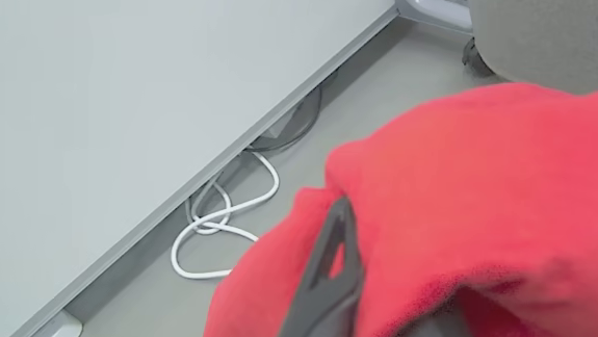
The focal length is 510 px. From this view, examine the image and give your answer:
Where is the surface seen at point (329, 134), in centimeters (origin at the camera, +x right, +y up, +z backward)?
(4.8, 5.2, -78.5)

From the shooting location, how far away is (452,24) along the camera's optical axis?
73.8cm

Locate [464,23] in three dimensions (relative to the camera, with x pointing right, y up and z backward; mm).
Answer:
(244, 216, -726)

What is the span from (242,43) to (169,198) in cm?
22.9

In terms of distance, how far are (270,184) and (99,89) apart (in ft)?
0.868

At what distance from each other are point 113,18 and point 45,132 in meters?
0.145

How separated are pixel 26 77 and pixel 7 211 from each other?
0.156m

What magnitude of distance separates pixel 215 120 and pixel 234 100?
3.6 centimetres

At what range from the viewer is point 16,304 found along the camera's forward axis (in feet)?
2.186

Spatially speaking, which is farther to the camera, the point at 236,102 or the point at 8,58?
the point at 236,102

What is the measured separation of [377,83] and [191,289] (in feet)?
1.361

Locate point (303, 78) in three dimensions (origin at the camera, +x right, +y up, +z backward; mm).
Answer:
(8, 132, -756)

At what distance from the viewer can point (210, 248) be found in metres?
0.738

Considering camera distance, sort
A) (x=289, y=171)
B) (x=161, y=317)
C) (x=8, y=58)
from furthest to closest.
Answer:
(x=289, y=171), (x=161, y=317), (x=8, y=58)

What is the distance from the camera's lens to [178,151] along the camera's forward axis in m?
0.696

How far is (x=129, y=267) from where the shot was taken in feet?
2.561

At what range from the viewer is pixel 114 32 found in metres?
0.590

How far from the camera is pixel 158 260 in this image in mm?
767

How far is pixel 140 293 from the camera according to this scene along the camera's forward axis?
2.429ft

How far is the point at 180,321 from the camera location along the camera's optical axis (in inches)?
26.72

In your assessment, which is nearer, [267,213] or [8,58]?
[8,58]

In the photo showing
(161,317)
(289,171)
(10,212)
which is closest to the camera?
(10,212)

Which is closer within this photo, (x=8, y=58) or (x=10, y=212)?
(x=8, y=58)
